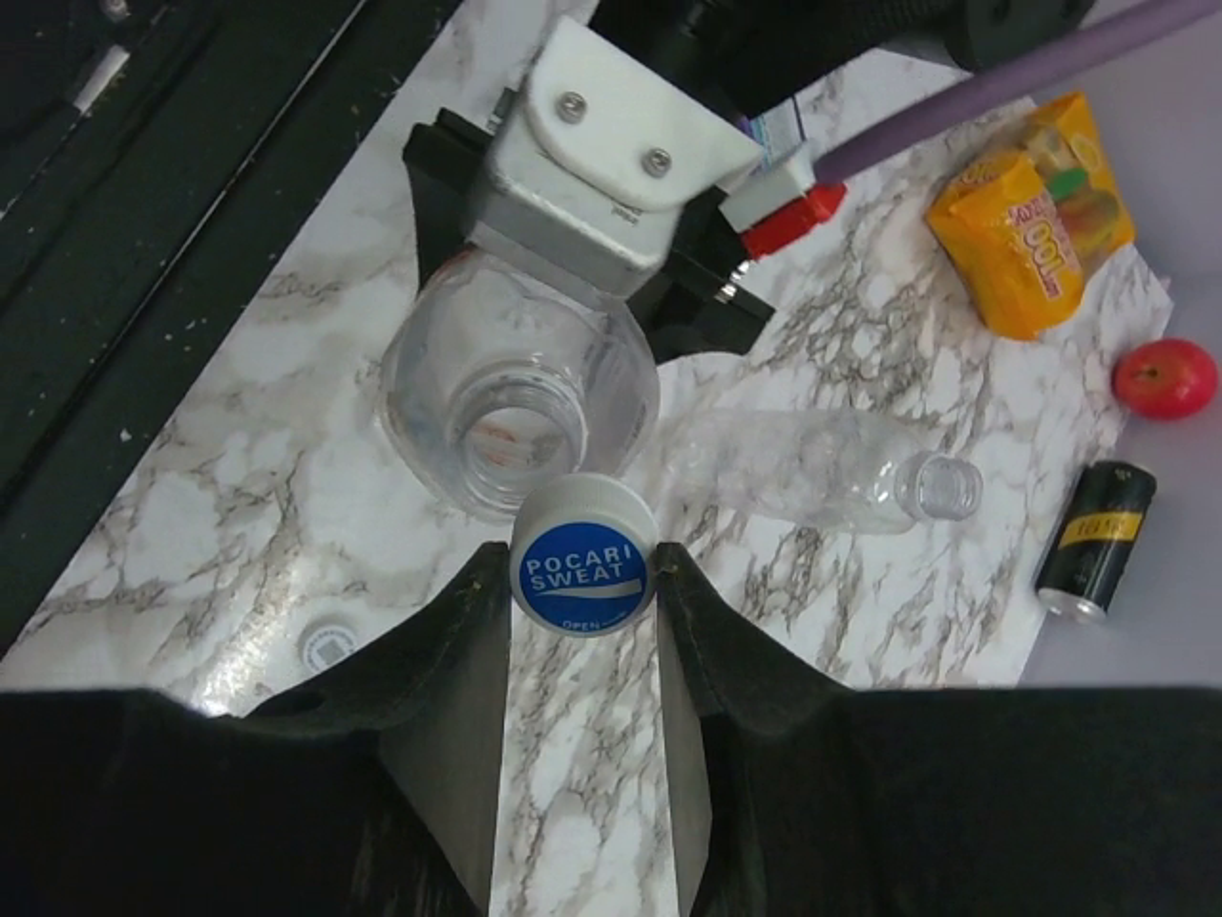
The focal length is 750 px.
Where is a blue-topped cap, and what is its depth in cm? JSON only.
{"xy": [583, 554], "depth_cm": 13.6}
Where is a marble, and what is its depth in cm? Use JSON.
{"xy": [869, 602], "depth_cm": 59.7}
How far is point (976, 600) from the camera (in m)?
0.658
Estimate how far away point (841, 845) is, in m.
0.032
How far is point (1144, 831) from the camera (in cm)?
3.0
